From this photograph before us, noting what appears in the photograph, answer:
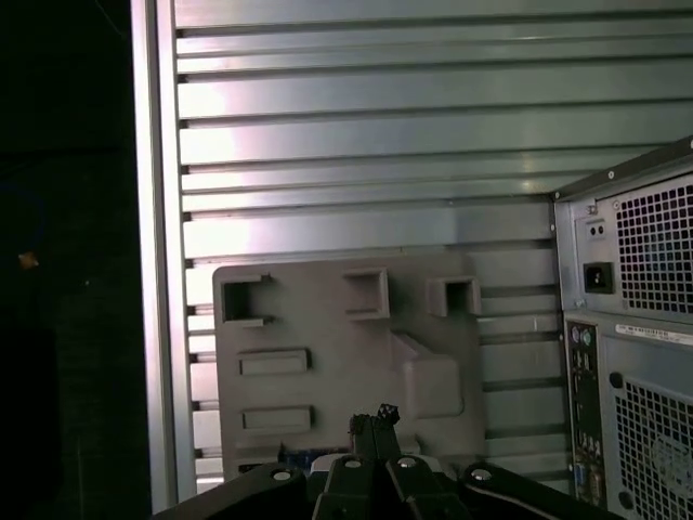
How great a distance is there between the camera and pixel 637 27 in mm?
377

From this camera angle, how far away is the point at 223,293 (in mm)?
319

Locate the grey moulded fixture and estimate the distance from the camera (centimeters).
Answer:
(326, 359), 35.4 centimeters

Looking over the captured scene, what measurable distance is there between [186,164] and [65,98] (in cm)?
113.2

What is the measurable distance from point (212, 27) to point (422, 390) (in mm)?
347

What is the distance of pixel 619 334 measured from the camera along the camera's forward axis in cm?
28.4

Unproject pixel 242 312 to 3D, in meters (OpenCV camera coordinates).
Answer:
(-0.085, 0.038, 0.353)

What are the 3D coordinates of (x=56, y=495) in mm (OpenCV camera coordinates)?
(-780, 622, 1148)

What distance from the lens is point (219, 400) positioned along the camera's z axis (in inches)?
13.87

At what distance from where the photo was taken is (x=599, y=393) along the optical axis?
313 mm

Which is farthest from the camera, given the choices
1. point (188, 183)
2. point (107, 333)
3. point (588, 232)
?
point (107, 333)

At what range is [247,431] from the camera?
13.37 inches

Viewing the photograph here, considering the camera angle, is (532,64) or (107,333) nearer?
(532,64)

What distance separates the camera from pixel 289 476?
0.101m

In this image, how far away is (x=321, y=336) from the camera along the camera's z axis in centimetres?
35.5

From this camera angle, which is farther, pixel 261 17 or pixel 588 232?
pixel 261 17

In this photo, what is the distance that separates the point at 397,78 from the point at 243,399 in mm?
302

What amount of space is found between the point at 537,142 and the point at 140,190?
1.132ft
